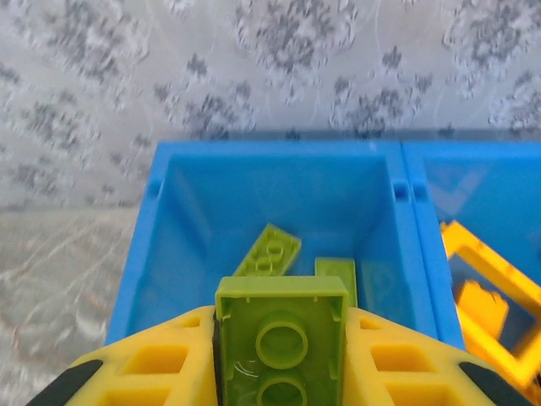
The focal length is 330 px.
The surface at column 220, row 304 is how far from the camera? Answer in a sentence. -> The surface at column 220, row 304 has a depth from the camera of 8 centimeters.
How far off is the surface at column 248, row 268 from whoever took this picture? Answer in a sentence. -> The camera is separated from the surface at column 248, row 268 by 26 centimeters.
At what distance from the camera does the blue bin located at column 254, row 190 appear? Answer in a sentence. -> The blue bin located at column 254, row 190 appears at a camera distance of 23 centimeters.
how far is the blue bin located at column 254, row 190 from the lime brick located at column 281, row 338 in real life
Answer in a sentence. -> The vector from the lime brick located at column 281, row 338 to the blue bin located at column 254, row 190 has a length of 16 centimeters.
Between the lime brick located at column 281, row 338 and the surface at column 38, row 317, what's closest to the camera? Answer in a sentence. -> Looking at the lime brick located at column 281, row 338 and the surface at column 38, row 317, what sits nearer the lens is the lime brick located at column 281, row 338.
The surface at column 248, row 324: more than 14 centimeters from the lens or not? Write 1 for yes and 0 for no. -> 0
